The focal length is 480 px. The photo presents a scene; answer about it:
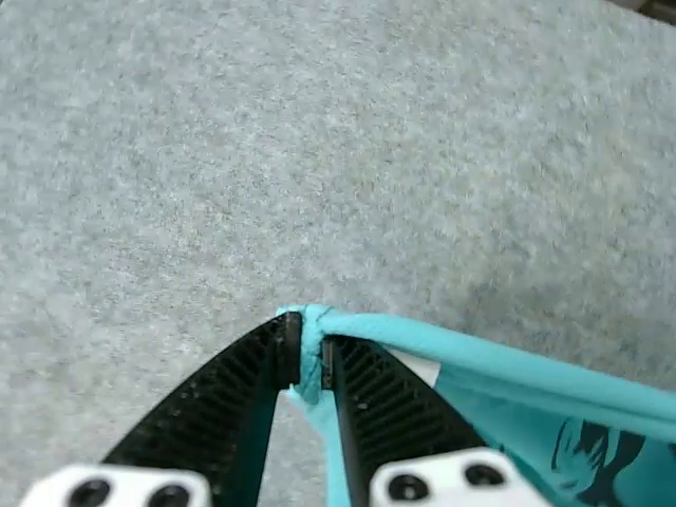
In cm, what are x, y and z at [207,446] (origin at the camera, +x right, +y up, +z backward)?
(-2.0, -3.4, -8.3)

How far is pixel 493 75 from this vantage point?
28.7 cm

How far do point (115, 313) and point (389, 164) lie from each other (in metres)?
0.185

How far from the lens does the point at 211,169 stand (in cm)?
29.5

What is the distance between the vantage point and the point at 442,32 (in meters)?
0.296

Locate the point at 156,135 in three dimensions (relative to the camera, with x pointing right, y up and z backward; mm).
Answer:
(-106, 71, -304)

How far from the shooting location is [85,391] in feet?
0.918

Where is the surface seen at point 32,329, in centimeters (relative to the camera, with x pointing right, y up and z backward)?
(-17.7, -4.9, -29.2)

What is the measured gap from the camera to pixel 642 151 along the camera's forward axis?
269 millimetres

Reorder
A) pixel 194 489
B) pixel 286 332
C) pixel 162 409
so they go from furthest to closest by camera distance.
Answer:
pixel 286 332
pixel 162 409
pixel 194 489

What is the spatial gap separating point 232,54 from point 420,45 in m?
0.118

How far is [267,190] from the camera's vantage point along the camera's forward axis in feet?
0.946

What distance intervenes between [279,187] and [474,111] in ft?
0.407

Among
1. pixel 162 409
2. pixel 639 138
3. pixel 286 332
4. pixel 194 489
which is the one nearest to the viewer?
pixel 194 489

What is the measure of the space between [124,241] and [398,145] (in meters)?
0.176

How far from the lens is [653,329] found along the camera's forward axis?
0.252 metres

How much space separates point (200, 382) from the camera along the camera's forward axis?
10.0 cm

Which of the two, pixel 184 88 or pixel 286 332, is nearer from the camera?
pixel 286 332

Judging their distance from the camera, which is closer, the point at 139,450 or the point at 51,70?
the point at 139,450

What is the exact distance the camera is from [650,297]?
255 mm

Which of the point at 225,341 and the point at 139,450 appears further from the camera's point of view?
the point at 225,341

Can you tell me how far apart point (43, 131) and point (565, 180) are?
0.324 m

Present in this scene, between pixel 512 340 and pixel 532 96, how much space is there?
0.142 meters
